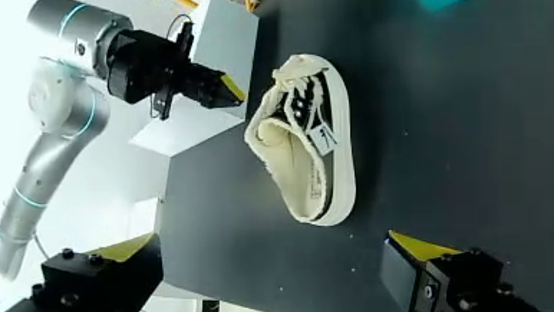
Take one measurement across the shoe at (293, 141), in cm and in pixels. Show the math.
Real size ≈ 13.1 cm
Opposite edges: (249, 145), (351, 136)
Size in the image = sqrt((351 - 249)^2 + (145 - 136)^2) = 102 px
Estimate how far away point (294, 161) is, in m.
0.390
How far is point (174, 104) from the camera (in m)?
0.559
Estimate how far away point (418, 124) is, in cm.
31.7
